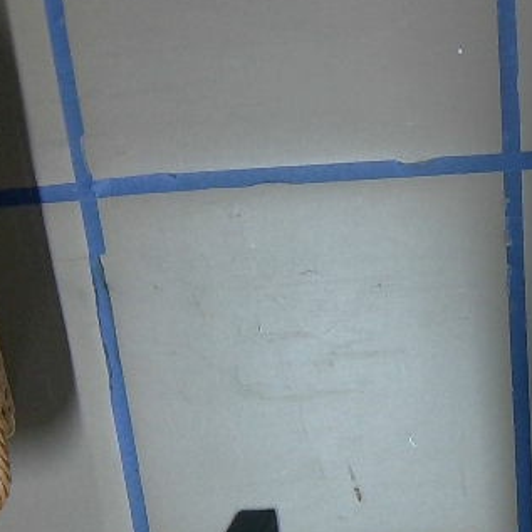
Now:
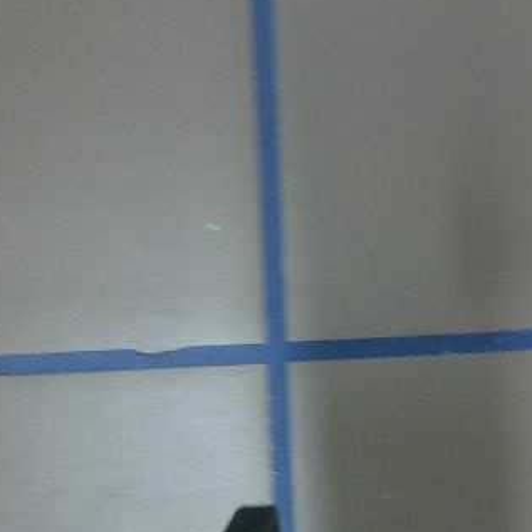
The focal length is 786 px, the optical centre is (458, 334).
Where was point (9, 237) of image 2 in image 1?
[299, 66]
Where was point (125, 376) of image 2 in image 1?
[388, 183]
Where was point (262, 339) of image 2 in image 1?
[500, 150]
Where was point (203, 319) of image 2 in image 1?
[453, 133]
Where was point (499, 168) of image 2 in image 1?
out of view
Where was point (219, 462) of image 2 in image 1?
[462, 256]
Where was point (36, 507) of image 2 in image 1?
[317, 294]
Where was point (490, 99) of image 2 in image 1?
out of view
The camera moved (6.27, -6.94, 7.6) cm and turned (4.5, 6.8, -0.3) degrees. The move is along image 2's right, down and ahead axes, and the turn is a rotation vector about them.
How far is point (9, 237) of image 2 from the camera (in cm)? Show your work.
Match in image 1: (299, 66)
Lens distortion: small
Without the rotation = (299, 66) rotated by (-4.5, -6.8, 0.3) degrees = (205, 125)
Shift in x = 205 - 9 = 196 px
Pixels from centre = 205 - 458 = -253 px
Depth = (focal length * move right - pixels from centre * move ahead) / shift = (786 * 6.27 - (-253) * 7.6) / 196 = (4928.22 - (-1922.8)) / 196 = 6851.02 / 196 = 35.0 cm
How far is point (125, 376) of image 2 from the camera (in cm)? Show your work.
Match in image 1: (388, 183)
Lens distortion: small
Without the rotation = (388, 183) rotated by (-4.5, -6.8, 0.3) degrees = (295, 244)
Shift in x = 295 - 125 = 170 px
Pixels from centre = 295 - 458 = -163 px
Depth = (focal length * move right - pixels from centre * move ahead) / shift = (786 * 6.27 - (-163) * 7.6) / 170 = (4928.22 - (-1238.8)) / 170 = 6167.02 / 170 = 36.3 cm
